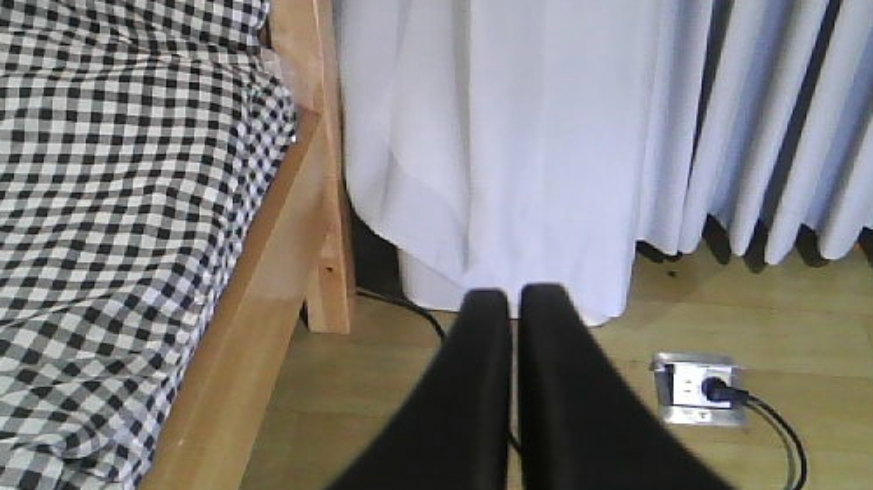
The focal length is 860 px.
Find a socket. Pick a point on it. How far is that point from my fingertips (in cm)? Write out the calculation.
Where the fingertips would meet: at (514, 345), depth ≈ 12.0 cm
Socket: at (677, 371), depth ≈ 125.8 cm
Ahead = object depth - fingertip depth = 125.8 - 12.0 = 113.8 cm
Right of the fingertips ≈ 23.9 cm
Down from the fingertips ≈ 32.1 cm
Straight-line distance = sqrt(ahead^2 + right^2 + down^2) = sqrt(113.8^2 + 23.9^2 + 32.1^2) = 120.6 cm
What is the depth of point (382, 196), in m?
1.167
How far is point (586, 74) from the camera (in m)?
1.119
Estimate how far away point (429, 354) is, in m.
1.298
